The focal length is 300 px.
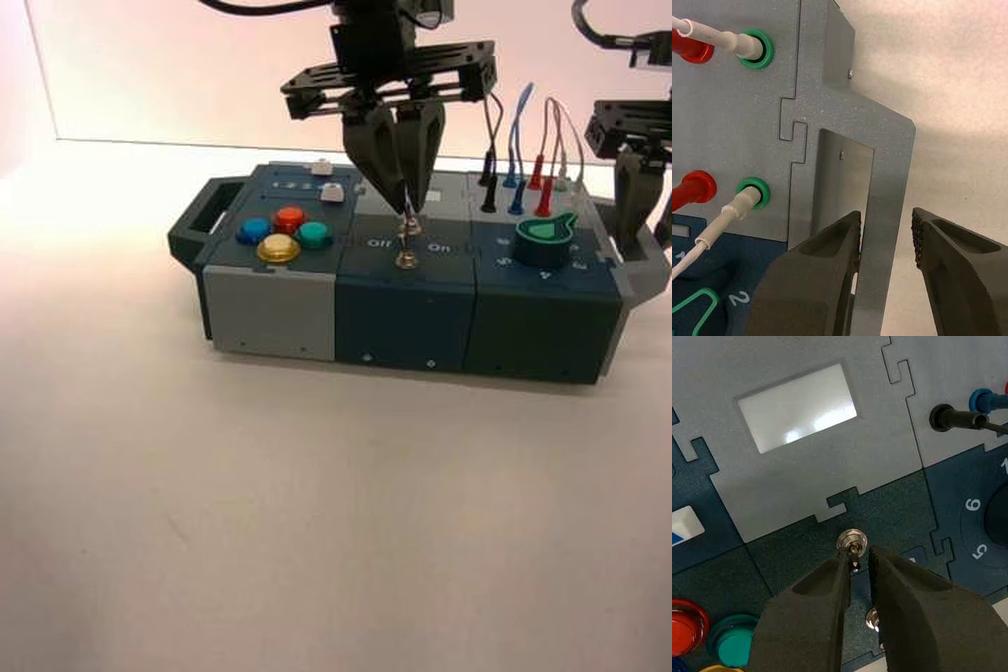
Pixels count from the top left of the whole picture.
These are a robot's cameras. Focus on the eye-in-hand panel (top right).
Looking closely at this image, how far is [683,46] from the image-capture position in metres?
0.105

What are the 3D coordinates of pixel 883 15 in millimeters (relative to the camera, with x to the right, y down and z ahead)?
(28, -95, 184)

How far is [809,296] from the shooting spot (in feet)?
0.231

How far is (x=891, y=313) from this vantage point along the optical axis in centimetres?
24.2

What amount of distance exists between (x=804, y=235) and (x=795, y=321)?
0.065 m

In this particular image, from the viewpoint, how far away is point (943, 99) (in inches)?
7.51

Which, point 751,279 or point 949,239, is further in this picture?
point 751,279

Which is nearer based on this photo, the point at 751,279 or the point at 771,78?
the point at 771,78

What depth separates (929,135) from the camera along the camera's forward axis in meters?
0.198

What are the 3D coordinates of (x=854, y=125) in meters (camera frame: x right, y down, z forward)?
(0.006, -0.016, 0.116)

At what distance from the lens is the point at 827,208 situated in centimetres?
14.9

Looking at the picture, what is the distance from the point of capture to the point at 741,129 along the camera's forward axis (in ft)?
0.407

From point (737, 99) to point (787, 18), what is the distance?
36mm

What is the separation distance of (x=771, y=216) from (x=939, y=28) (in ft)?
0.489

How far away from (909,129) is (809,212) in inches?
2.17

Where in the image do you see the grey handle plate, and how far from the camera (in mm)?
[884, 209], 123 mm

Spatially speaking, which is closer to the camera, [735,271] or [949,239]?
[949,239]

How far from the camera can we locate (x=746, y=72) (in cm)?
11.7
